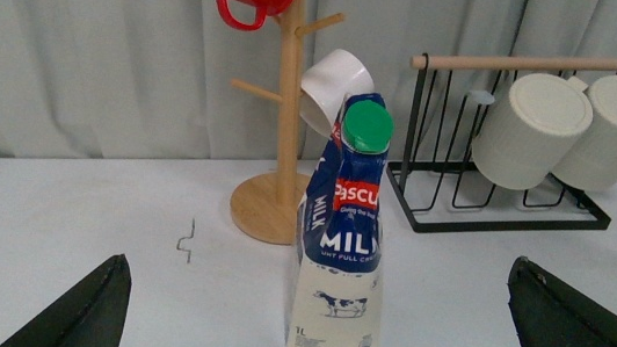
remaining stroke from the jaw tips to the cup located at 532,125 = 29.9 centimeters
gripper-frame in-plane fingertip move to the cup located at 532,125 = 23.1 centimeters to the right, 11.0 centimeters down
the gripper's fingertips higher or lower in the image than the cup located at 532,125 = lower
